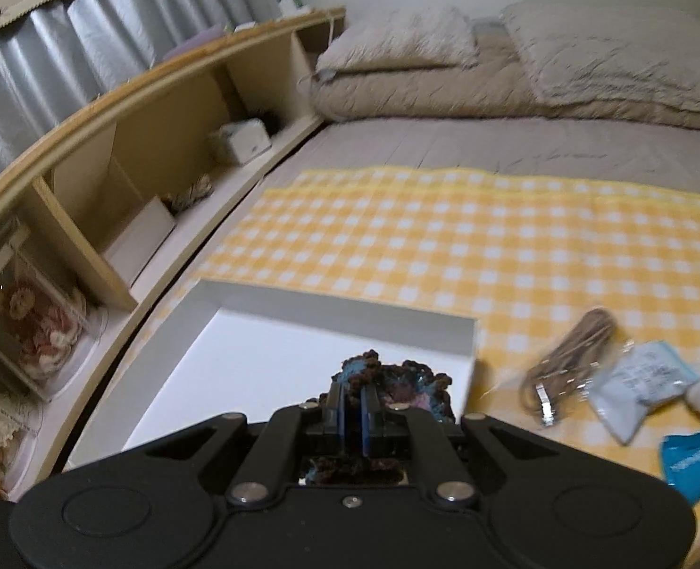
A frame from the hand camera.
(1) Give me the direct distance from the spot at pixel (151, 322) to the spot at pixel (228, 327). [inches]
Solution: 6
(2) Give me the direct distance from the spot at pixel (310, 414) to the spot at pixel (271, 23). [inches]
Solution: 34
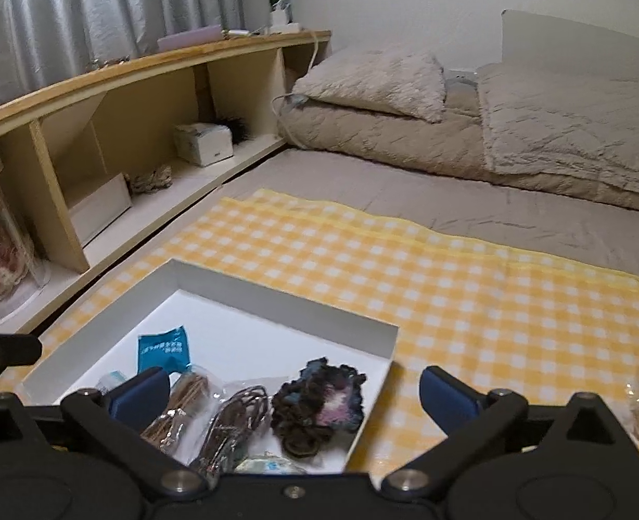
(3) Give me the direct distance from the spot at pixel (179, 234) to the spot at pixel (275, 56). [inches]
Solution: 22
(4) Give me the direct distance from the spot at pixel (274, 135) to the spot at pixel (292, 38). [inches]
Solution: 11
